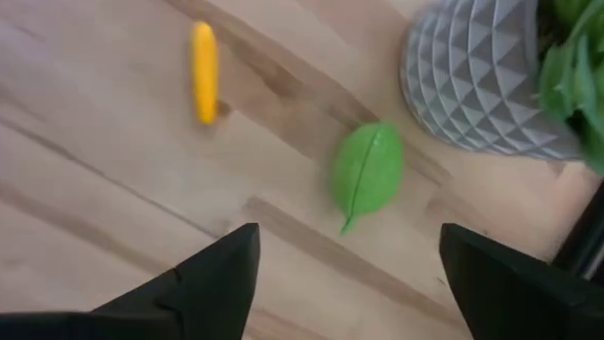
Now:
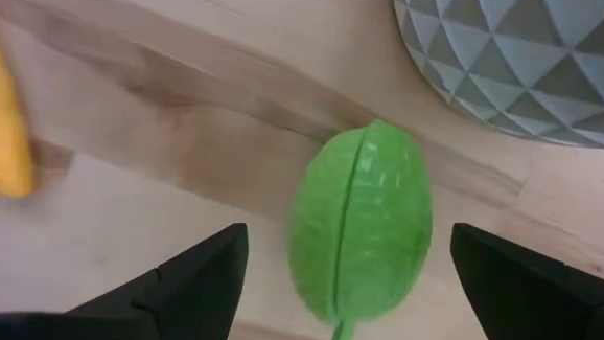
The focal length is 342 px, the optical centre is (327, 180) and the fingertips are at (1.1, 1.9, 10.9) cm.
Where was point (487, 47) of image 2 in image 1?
[436, 97]
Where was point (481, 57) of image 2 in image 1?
[433, 100]
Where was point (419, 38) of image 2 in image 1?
[409, 87]
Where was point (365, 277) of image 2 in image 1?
[371, 186]
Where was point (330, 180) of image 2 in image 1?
[357, 147]
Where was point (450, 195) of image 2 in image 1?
[413, 171]
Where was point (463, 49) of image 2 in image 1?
[427, 97]
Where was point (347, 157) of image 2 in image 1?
[367, 138]
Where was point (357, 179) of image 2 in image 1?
[372, 148]
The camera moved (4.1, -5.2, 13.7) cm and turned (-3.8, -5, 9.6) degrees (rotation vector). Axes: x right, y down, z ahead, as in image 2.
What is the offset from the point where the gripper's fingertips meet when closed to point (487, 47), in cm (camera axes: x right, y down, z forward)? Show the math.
Match in image 1: (436, 97)
Lens distortion: small
With the camera's turn undone = (436, 97) rotated by (3.8, 5, -9.6) degrees = (454, 49)
Disparity in x = 454 − 487 = -33 px
Pixels from centre = 454 − 327 = 127 px
Depth = (focal length × move right − pixels from centre × move ahead) / disparity = (342 × 4.1 − 127 × 13.7) / (-33) = (1402.2 − 1739.9) / (-33) = -337.7 / (-33) = 10.2 cm
Right of the camera = (x − centre x) × depth / focal length = (487 − 327) × 10.2 / 342 = 4.8 cm
Down from the camera = (y − centre y) × depth / focal length = (47 − 180) × 10.2 / 342 = -4.0 cm
From the fingertips = (right, down, depth) − fingertips = (4.8, -4.0, 10.2) − (1.1, 1.9, 10.9) = (3.7, -5.9, -0.7) cm
Is that point where the fingertips would close? no
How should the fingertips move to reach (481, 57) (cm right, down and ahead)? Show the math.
Match in image 1: (433, 100)
Lens distortion: small
With the camera's turn undone = (433, 100) rotated by (3.8, 5, -9.6) degrees = (451, 53)
Disparity in x = 451 − 481 = -30 px
Pixels from centre = 451 − 327 = 124 px
Depth = (focal length × move right − pixels from centre × move ahead) / disparity = (342 × 4.1 − 124 × 13.7) / (-30) = (1402.2 − 1698.8) / (-30) = -296.6 / (-30) = 9.9 cm
Right of the camera = (x − centre x) × depth / focal length = (481 − 327) × 9.9 / 342 = 4.5 cm
Down from the camera = (y − centre y) × depth / focal length = (57 − 180) × 9.9 / 342 = -3.6 cm
From the fingertips = (right, down, depth) − fingertips = (4.5, -3.6, 9.9) − (1.1, 1.9, 10.9) = (3.4, -5.5, -1.0) cm
Is that point where the fingertips would close? no
